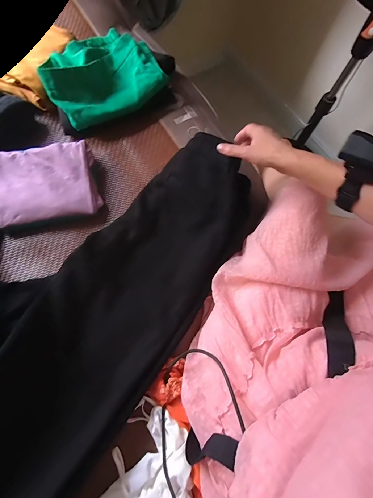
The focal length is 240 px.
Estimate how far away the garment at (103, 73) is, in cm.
54.9
